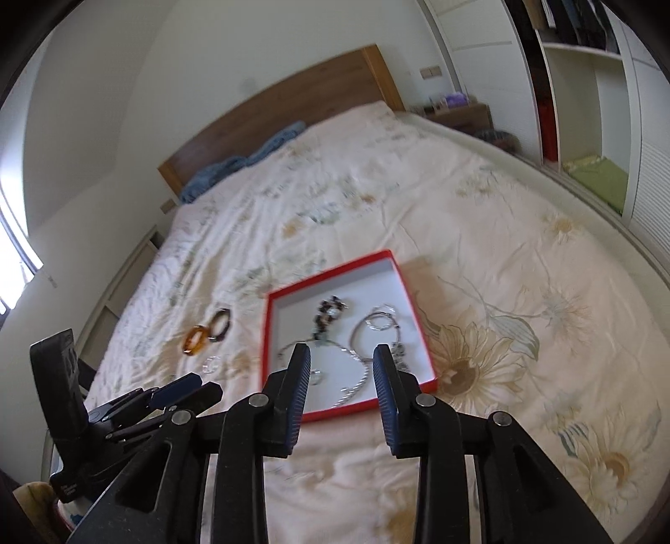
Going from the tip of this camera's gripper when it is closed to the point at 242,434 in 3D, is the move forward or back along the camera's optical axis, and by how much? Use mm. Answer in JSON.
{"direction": "back", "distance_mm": 65}

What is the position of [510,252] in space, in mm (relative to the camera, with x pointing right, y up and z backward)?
(229, 45, -294)

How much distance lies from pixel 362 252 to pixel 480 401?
0.300m

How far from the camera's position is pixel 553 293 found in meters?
0.229

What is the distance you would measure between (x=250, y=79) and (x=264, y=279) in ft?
5.496

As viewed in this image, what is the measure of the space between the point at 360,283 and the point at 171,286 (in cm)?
70.7

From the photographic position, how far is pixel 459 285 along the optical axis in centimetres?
31.0

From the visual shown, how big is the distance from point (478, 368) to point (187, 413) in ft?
0.852

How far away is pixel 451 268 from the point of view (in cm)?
33.1

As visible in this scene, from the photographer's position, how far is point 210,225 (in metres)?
1.047

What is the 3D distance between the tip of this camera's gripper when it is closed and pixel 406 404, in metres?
0.051

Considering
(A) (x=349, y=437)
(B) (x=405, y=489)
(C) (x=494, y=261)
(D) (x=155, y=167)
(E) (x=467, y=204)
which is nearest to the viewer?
(B) (x=405, y=489)

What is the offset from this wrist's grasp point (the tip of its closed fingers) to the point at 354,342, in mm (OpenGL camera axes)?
(16, -38, -205)

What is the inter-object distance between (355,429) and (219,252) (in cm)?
65.5

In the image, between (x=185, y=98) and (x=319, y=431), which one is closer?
(x=319, y=431)

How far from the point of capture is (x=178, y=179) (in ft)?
5.425

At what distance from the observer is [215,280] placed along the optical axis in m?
0.632

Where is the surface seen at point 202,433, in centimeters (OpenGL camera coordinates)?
(-4.7, -5.0, -6.8)

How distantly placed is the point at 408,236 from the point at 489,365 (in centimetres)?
24.8

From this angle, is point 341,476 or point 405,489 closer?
point 405,489

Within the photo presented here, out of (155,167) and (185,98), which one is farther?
(155,167)

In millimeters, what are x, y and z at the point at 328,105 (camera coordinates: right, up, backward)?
(-82, 1216, -1440)

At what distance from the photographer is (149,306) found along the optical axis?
80.0 centimetres

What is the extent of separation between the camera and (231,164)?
1.446 meters

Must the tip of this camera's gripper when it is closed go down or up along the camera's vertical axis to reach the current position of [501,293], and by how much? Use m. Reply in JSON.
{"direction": "up", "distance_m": 0.027}

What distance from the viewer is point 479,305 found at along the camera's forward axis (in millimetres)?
279

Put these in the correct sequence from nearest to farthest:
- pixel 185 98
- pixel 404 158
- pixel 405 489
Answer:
1. pixel 405 489
2. pixel 404 158
3. pixel 185 98
